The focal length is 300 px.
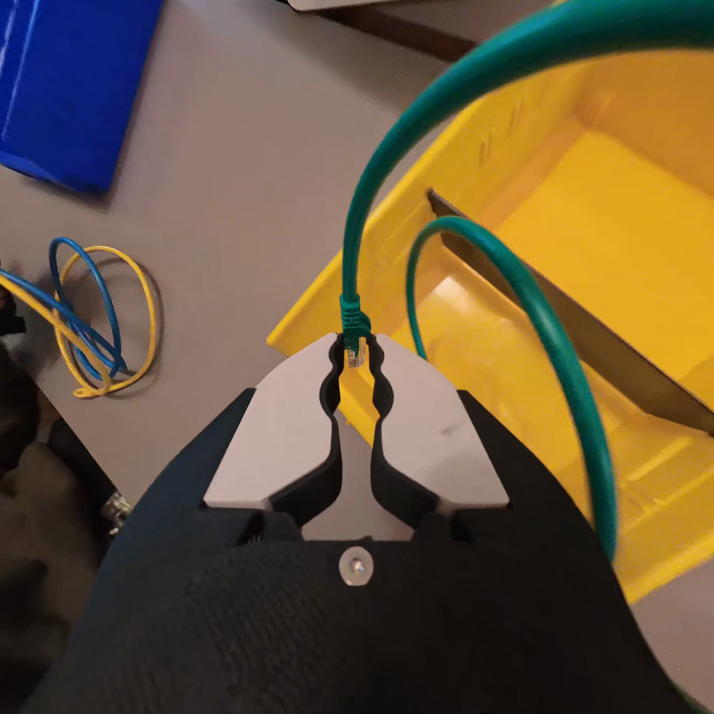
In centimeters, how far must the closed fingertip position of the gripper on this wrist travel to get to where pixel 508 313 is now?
15.3

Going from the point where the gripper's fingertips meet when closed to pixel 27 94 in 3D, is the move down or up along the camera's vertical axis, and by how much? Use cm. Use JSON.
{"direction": "up", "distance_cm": 25.8}

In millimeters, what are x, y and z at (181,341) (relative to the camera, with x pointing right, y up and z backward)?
(-207, 19, -354)

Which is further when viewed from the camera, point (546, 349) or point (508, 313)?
point (508, 313)

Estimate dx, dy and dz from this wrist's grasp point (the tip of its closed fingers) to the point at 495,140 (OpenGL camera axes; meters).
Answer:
(0.086, 0.126, -0.042)

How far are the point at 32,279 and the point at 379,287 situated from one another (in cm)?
56.3

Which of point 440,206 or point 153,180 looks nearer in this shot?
point 440,206

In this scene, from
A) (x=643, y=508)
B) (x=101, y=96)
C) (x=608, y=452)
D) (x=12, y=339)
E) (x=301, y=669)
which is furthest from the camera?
(x=12, y=339)

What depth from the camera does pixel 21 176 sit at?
18.61 inches

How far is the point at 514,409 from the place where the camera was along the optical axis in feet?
0.764

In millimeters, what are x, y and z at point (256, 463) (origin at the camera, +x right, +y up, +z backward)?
(-24, -25, -71)

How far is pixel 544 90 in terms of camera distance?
7.16 inches

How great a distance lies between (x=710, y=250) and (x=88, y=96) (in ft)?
1.999

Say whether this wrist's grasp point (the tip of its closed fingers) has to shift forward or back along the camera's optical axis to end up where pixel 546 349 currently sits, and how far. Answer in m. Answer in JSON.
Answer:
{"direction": "back", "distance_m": 0.072}

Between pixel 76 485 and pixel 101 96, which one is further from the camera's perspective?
pixel 76 485

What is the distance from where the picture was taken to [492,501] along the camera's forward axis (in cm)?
6.4

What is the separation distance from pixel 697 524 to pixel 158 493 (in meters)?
0.199

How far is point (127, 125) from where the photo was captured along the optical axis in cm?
39.4

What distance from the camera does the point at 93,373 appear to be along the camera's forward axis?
0.391 meters

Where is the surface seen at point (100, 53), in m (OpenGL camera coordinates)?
(-0.293, 0.348, -0.343)

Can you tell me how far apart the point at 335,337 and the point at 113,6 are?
51.6cm

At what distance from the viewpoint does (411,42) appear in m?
0.272

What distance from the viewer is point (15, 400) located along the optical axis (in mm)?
454

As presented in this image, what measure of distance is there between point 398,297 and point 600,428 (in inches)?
8.00

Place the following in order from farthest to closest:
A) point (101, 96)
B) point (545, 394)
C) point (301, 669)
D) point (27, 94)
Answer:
point (101, 96)
point (27, 94)
point (545, 394)
point (301, 669)

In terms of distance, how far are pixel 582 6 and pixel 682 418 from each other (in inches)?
8.22

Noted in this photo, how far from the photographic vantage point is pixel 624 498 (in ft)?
0.524
